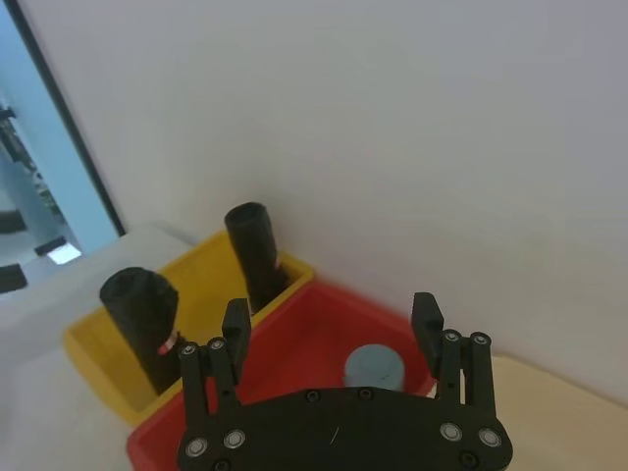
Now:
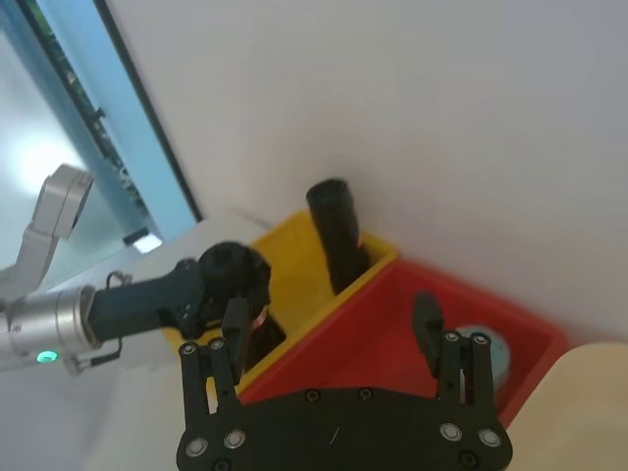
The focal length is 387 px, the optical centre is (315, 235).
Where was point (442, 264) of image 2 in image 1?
[353, 284]
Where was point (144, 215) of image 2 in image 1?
[61, 223]
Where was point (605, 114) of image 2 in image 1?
[475, 163]
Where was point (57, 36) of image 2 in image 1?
out of view
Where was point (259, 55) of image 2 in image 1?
[182, 77]
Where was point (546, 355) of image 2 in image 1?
hidden
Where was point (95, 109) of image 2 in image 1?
[4, 108]
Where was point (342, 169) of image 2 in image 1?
[259, 194]
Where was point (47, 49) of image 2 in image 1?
out of view
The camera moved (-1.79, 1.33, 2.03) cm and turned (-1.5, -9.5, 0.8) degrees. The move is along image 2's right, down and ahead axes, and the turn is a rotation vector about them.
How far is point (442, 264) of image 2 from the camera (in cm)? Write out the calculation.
Same point in image 1: (353, 284)
Lens distortion: small
With the camera's turn undone = (353, 284) rotated by (1.5, 9.5, -0.8) degrees = (420, 274)
Parallax in x = 420 − 442 = -22 px
Pixels from centre = 420 − 315 = 105 px
Depth = (focal length × move right − pixels from centre × move ahead) ÷ parallax = (387 × (-1.79) − 105 × 2.03) ÷ (-22) = (-692.73 − 213.15) ÷ (-22) = -905.88 ÷ (-22) = 41.2 cm
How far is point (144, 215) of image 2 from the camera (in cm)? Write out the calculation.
Same point in image 1: (61, 223)
Lens distortion: small
With the camera's turn undone = (61, 223) rotated by (1.5, 9.5, -0.8) degrees = (144, 217)
Parallax in y = 217 − 215 = 2 px, too small to triangulate
Depth ≈ 212.0 cm
